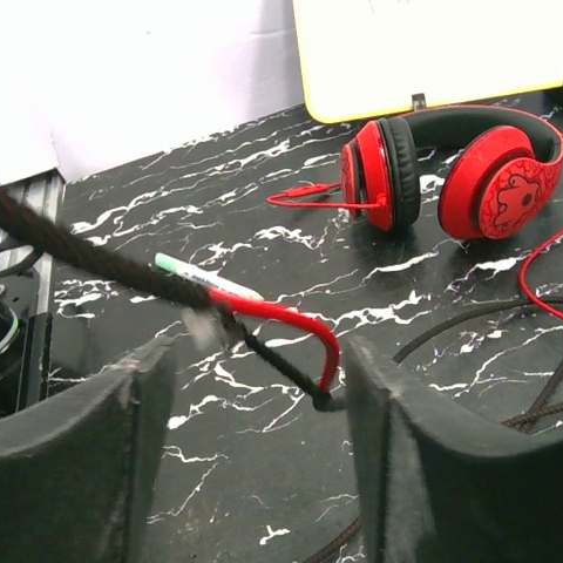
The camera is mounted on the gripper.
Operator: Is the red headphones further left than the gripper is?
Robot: nope
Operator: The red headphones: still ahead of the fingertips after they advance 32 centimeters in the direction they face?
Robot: nope
